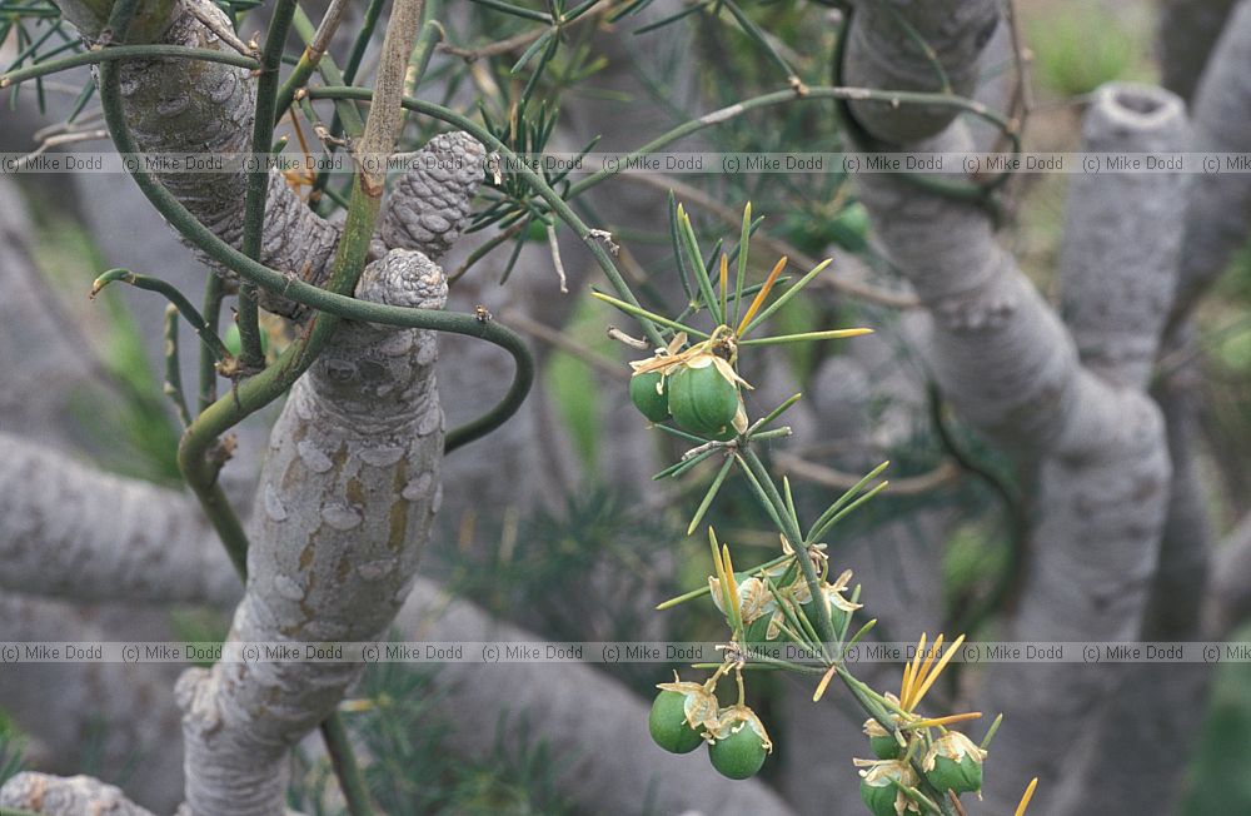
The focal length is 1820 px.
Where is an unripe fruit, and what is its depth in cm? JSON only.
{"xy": [703, 399], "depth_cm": 21.1}
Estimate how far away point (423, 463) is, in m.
0.260
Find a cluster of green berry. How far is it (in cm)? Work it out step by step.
Position in the image: (709, 726)
Edges: (656, 697), (766, 756)
Span in the image = √((766 − 656)² + (756 − 697)²) = 125 px
Real span ≈ 1.6 cm
Depth = focal length × real span / span in the image = 1820 × 1.6 / 125 = 23.3 cm
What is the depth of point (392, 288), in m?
0.231
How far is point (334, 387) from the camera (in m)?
0.248
